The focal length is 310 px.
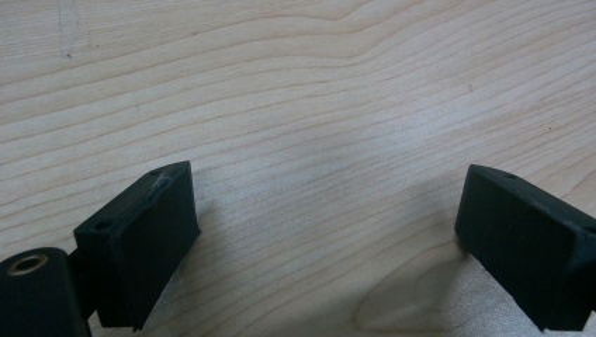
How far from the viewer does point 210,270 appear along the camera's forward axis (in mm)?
94

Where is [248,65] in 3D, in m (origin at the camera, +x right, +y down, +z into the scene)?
(-0.021, -0.044, 0.130)

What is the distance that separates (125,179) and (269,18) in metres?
0.095

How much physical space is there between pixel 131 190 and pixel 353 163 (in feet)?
0.232

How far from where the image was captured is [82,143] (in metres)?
0.113

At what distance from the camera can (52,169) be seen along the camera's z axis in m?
0.109

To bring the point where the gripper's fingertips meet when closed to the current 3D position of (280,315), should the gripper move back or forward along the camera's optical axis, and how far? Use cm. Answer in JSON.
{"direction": "back", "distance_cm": 2.5}

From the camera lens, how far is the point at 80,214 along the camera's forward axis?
102 mm

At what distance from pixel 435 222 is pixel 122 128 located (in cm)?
11.8

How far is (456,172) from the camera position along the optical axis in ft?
0.355

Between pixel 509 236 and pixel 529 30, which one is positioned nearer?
pixel 509 236

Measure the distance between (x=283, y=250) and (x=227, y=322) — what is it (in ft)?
0.085

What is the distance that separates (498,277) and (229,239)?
0.244 ft

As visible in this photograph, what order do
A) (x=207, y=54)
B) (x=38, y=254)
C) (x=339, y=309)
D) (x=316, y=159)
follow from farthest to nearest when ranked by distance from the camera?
(x=207, y=54) → (x=316, y=159) → (x=339, y=309) → (x=38, y=254)

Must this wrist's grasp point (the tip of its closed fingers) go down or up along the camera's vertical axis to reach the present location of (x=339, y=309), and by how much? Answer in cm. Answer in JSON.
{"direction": "down", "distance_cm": 3.4}

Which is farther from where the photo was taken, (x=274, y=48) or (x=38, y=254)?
(x=274, y=48)

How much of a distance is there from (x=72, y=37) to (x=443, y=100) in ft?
0.541

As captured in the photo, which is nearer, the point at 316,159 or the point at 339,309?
the point at 339,309

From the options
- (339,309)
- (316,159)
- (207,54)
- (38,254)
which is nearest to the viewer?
(38,254)

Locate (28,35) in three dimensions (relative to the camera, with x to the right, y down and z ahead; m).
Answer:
(-0.122, -0.060, 0.138)

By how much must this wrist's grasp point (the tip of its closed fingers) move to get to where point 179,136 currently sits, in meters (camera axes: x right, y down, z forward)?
(-0.054, -0.019, 0.001)

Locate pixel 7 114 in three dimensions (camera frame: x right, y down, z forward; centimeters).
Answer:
(-11.4, -2.1, 11.9)

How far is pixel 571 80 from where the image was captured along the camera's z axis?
0.416 ft

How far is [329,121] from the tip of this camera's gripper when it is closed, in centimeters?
2.6

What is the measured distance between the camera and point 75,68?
0.130 metres

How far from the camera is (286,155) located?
0.365 ft

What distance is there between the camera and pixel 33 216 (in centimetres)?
10.1
